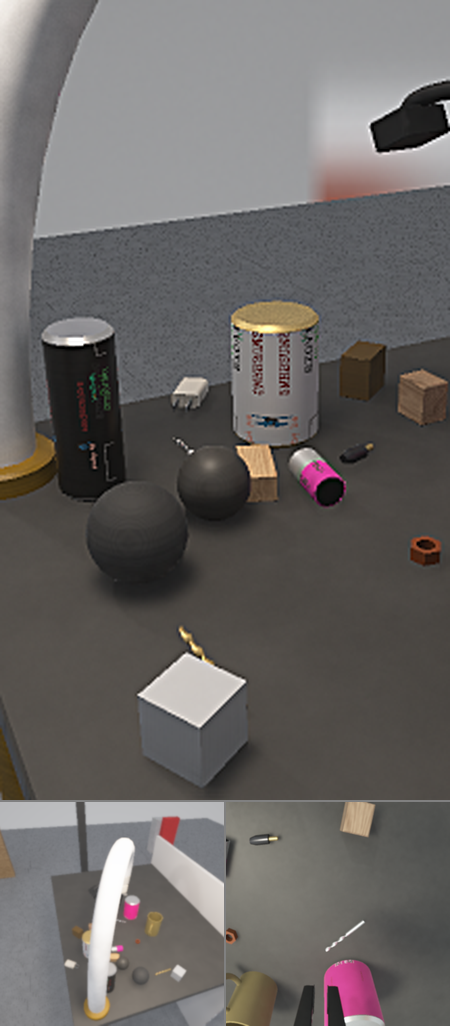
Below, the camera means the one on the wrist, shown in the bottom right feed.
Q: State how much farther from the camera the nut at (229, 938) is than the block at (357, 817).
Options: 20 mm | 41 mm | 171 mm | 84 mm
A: 84 mm
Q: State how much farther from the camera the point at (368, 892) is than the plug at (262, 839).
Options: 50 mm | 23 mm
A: 50 mm
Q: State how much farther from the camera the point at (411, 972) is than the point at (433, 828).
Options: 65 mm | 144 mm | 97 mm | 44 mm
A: 97 mm
